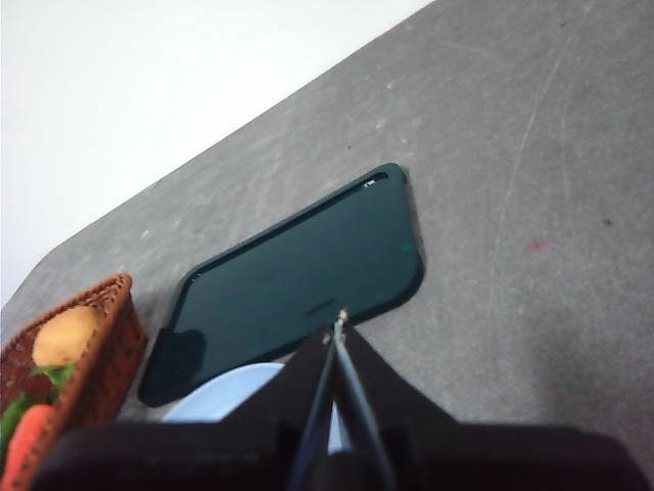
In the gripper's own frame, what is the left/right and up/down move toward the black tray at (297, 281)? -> left by 31 mm / down by 92 mm
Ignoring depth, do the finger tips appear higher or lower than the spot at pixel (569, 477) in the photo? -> higher
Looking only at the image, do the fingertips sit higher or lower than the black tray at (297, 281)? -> lower
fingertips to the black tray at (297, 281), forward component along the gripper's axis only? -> approx. 234 mm
